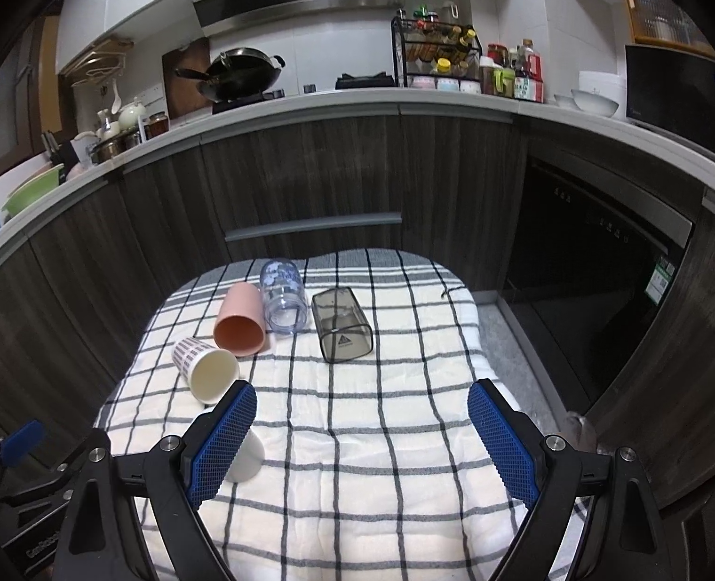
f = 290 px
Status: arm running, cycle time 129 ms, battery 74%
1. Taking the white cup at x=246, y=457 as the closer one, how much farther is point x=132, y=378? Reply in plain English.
The depth gap between the white cup at x=246, y=457 and the farther point x=132, y=378 is 4.4 inches.
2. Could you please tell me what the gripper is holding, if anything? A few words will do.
Nothing; the jaws are open
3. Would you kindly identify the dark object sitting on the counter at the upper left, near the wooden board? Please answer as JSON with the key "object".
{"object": "wok"}
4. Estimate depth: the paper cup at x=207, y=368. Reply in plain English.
In this image, the depth of the paper cup at x=207, y=368 is roughly 12.3 inches.
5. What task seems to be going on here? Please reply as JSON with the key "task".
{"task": "picking up or arranging cups on a table"}
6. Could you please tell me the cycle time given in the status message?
The cycle time is 129 ms.
